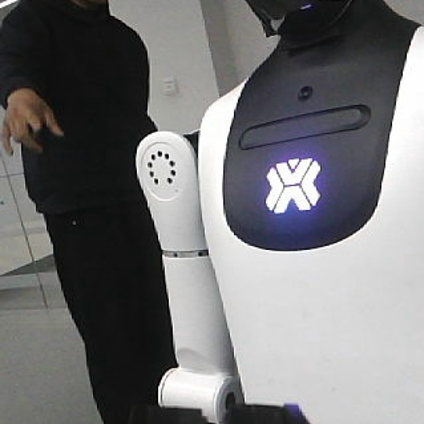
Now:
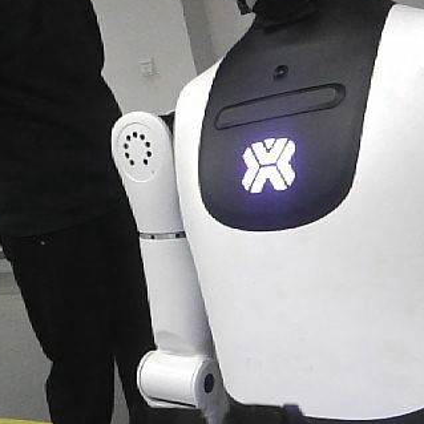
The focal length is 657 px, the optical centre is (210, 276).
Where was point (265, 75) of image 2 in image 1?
[289, 96]
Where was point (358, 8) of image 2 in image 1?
[382, 30]
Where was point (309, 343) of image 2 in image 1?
[331, 364]
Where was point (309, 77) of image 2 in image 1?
[333, 99]
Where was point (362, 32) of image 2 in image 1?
[386, 54]
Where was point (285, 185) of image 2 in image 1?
[309, 205]
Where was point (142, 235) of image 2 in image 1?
[165, 253]
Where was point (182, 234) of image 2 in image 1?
[205, 252]
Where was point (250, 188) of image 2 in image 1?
[274, 207]
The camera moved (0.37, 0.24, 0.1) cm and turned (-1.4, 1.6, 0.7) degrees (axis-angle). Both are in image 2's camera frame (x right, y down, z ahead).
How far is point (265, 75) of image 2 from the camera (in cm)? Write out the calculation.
In image 1: (289, 96)
Lens distortion: small
Without the rotation = (289, 96) rotated by (1.4, -1.6, -0.7) degrees = (269, 78)
Disparity in x = 269 - 265 = 4 px, too small to triangulate
Depth ~ 61.5 cm
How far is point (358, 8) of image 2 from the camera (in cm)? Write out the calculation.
In image 1: (382, 30)
Lens distortion: small
Without the rotation = (382, 30) rotated by (1.4, -1.6, -0.7) degrees = (361, 11)
Disparity in x = 361 - 358 = 3 px, too small to triangulate
Depth ~ 59.9 cm
